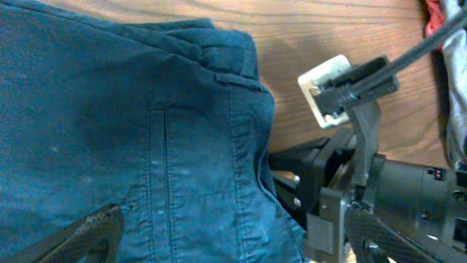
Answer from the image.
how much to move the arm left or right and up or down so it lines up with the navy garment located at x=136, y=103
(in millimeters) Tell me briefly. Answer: Approximately 86mm left and 4mm up.
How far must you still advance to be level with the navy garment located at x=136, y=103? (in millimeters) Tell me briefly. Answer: About 126mm, forward only.
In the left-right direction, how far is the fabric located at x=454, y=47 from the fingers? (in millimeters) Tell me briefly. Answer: Close to 310mm right.
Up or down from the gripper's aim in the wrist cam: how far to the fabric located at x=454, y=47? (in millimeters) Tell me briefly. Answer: Estimate: 33mm up.
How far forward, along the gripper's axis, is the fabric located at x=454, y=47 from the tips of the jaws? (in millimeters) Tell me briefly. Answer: About 280mm along the axis.
